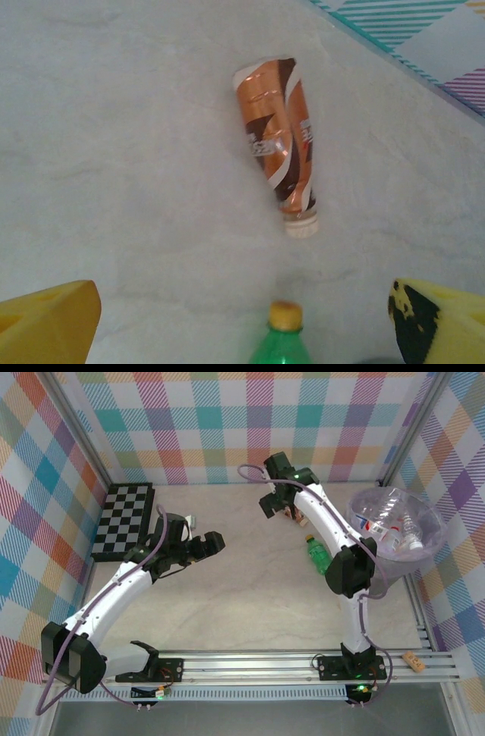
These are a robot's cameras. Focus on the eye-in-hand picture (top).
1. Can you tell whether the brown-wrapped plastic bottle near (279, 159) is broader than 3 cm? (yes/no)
Yes
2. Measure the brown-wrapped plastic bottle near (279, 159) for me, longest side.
16.1 cm
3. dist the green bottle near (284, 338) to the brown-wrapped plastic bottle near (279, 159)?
15.6 cm
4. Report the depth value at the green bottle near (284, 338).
26.0 cm
